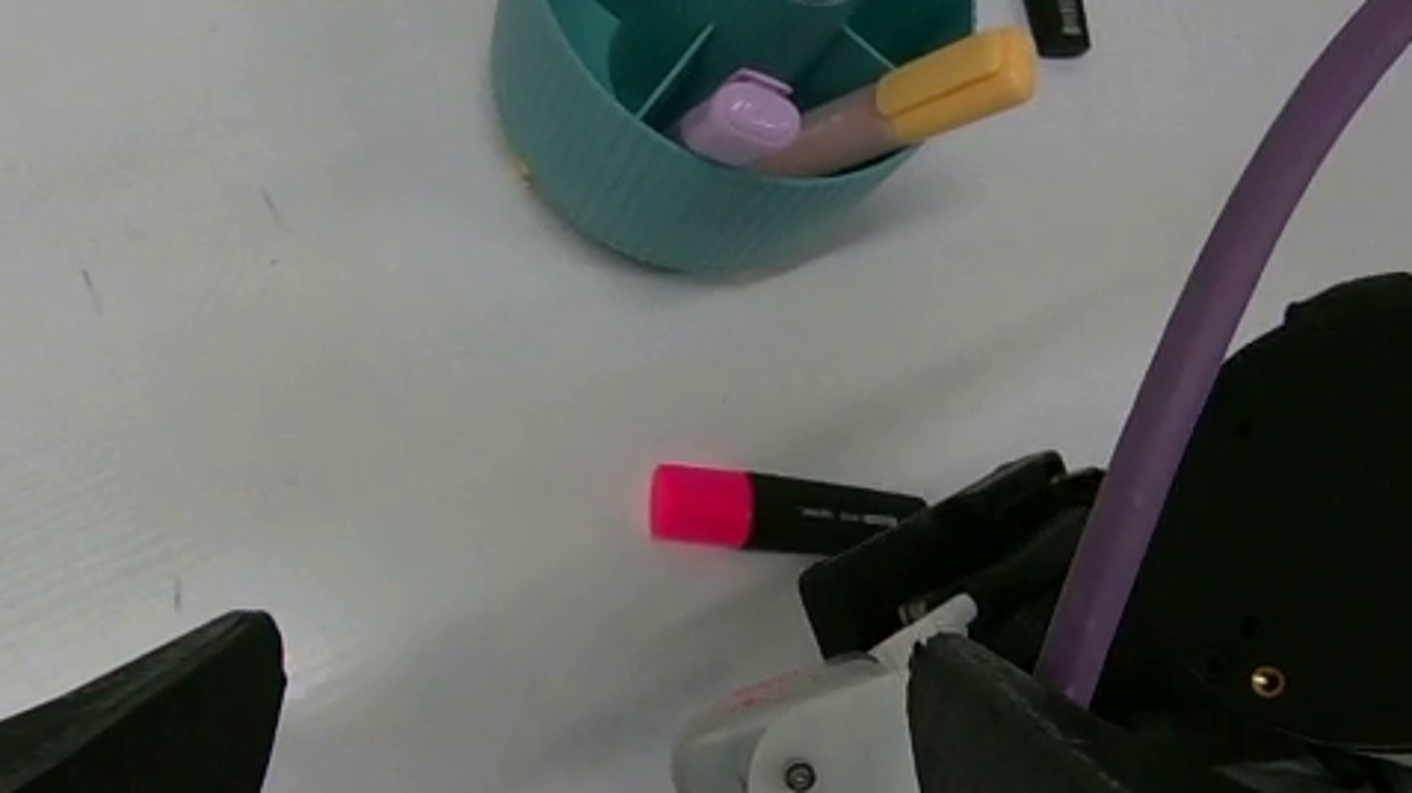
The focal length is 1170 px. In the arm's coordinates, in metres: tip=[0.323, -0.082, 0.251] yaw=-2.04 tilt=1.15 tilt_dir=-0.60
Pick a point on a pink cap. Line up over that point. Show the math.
Pink cap: pixel (700, 507)
Going straight down, the gripper lands at: (410, 743)
Error right in the image ≈ 0.092 m
Error up in the image ≈ 0.081 m
Image right, in the arm's axes = (cos(yaw), sin(yaw)) = (cos(-2.04), sin(-2.04)) = (-0.452, -0.892)
Image up, in the arm's axes = (-sin(yaw), cos(yaw)) = (0.892, -0.452)
Move = error right × image right + error up × image up = 0.092 × (-0.452, -0.892) + 0.081 × (0.892, -0.452) = (0.031, -0.119) m
Target = tip + move = (0.323, -0.082) + (0.031, -0.119) = (0.354, -0.201) m
Distance to move = √(0.031² + (-0.119)²) = 0.123 m
Lined up to begin with (within 0.02 m)? 0.123 ≥ 0.02, so no
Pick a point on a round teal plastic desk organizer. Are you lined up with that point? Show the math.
Round teal plastic desk organizer: pixel (631, 7)
Going straight down, the gripper lands at: (410, 743)
Error right in the image ≈ 0.055 m
Error up in the image ≈ 0.243 m
Image right, in the arm's axes = (cos(yaw), sin(yaw)) = (cos(-2.04), sin(-2.04)) = (-0.452, -0.892)
Image up, in the arm's axes = (-sin(yaw), cos(yaw)) = (0.892, -0.452)
Move = error right × image right + error up × image up = 0.055 × (-0.452, -0.892) + 0.243 × (0.892, -0.452) = (0.192, -0.159) m
Target = tip + move = (0.323, -0.082) + (0.192, -0.159) = (0.515, -0.241) m
Distance to move = √(0.192² + (-0.159)²) = 0.249 m
Lined up (within 0.02 m)? 0.249 ≥ 0.02, so no
